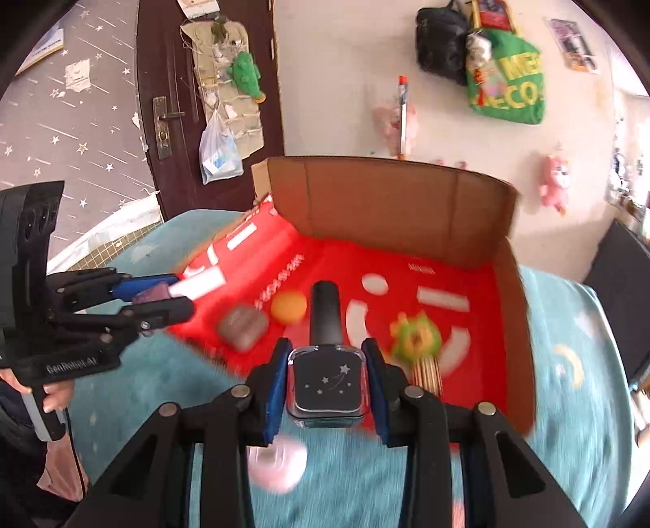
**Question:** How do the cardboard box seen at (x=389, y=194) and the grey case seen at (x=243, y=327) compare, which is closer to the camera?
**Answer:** The grey case.

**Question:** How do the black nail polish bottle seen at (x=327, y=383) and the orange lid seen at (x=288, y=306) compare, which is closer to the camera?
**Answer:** The black nail polish bottle.

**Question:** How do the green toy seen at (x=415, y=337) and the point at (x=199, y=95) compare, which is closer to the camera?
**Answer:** The green toy seen at (x=415, y=337).

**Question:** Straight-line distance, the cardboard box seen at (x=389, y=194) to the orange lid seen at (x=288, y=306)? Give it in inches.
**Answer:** About 7.6 in.

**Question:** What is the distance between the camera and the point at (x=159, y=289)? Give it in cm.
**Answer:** About 14.1 cm.

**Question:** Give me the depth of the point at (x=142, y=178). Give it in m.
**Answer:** About 0.624 m.

